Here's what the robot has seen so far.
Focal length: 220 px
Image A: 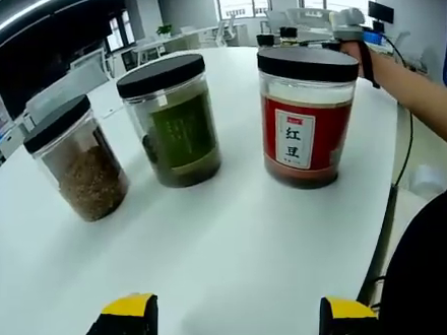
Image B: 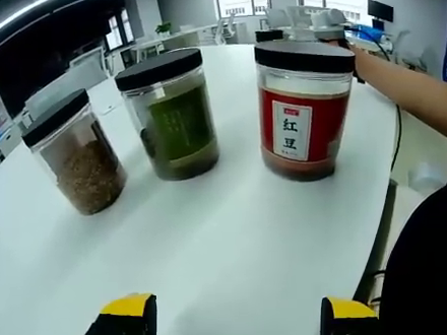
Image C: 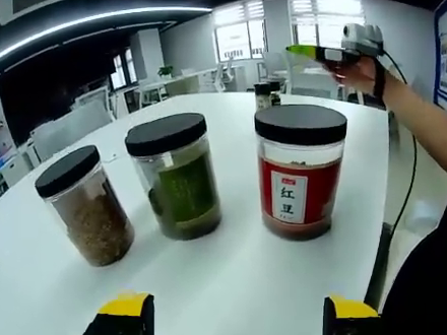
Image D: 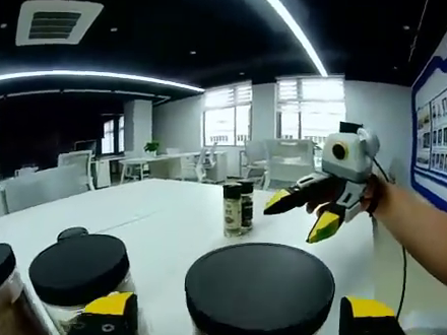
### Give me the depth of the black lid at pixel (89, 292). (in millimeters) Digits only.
89

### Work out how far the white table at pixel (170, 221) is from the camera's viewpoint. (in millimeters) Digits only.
531

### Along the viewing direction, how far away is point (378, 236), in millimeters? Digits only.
1930

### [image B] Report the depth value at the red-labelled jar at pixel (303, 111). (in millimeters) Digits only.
148

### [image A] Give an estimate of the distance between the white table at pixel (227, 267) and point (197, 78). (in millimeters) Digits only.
153

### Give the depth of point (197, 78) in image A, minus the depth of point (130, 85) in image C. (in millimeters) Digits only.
-5377

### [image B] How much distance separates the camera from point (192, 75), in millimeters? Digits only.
166

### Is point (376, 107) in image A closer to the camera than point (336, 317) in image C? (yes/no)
no

